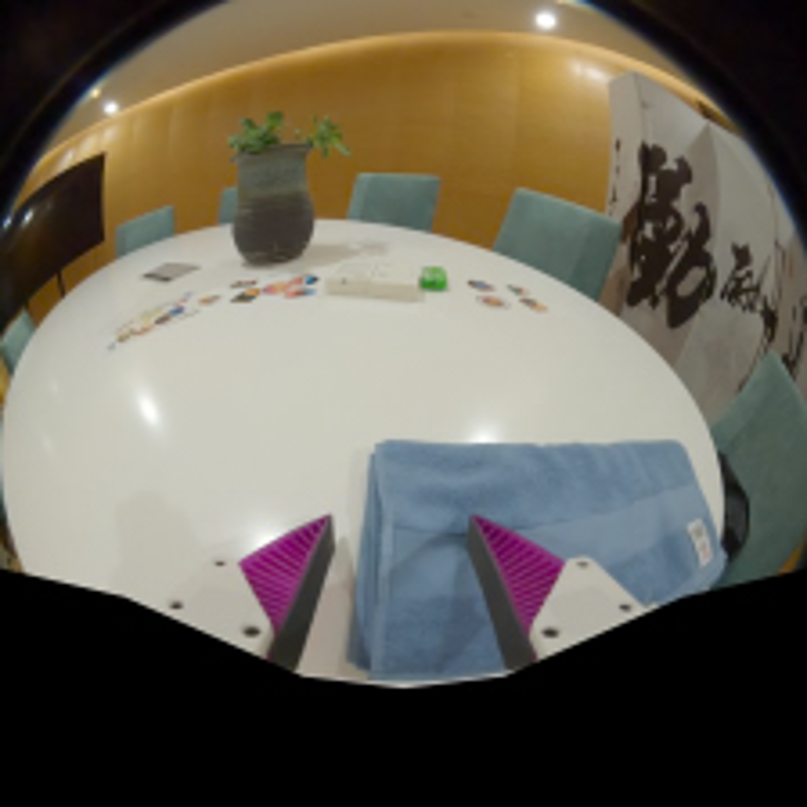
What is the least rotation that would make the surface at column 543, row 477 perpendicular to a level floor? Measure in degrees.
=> Approx. 73°.
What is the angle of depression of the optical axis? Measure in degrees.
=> Approx. 41°.
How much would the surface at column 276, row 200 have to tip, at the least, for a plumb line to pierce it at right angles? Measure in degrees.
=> Approx. 79°.
